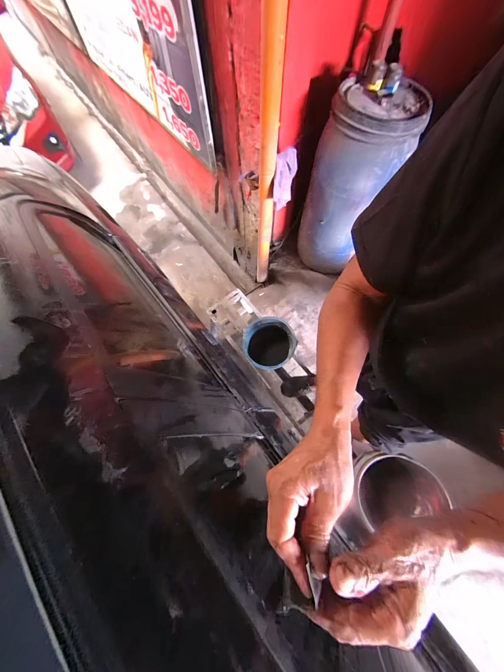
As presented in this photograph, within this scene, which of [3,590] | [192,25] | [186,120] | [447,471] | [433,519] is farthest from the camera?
[186,120]

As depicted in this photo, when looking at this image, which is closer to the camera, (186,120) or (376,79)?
(376,79)

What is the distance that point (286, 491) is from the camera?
0.22 meters

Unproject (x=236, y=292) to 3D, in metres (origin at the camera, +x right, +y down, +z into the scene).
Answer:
(-0.100, -0.278, 1.517)

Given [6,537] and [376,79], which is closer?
[6,537]

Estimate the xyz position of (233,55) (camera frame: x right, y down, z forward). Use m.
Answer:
(-0.084, -1.268, 1.067)

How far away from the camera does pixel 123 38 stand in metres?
1.67

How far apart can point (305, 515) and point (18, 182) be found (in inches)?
55.60

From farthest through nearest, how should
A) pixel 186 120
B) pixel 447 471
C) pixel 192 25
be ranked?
pixel 186 120, pixel 192 25, pixel 447 471

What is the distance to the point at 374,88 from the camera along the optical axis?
1047 millimetres

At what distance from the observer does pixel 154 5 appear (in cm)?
116.3

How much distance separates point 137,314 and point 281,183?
1.17 meters

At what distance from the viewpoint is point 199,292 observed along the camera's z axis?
1.97 metres

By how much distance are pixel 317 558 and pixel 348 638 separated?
0.05 metres

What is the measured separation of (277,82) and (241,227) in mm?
1016

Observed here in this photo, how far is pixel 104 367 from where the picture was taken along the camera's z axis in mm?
338

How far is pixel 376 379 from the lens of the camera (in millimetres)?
580

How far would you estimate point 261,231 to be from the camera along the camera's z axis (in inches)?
60.26

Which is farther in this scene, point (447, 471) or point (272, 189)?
point (272, 189)

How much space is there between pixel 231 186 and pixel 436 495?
2117 mm

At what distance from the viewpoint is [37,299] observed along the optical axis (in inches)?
13.86

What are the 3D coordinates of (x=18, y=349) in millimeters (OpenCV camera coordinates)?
(-285, 17, 288)

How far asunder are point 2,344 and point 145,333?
133.5 centimetres
